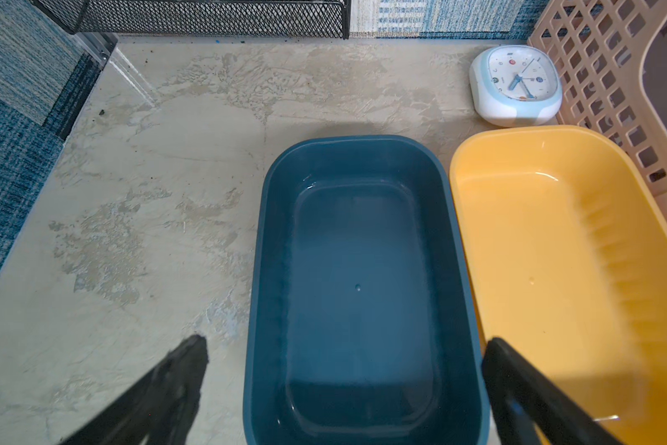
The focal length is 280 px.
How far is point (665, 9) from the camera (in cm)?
23.2
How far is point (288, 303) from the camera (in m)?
0.27
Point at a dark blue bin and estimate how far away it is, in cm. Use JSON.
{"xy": [363, 369], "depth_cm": 24.3}
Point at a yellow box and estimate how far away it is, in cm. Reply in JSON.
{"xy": [589, 293], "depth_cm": 26.0}
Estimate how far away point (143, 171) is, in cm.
33.3
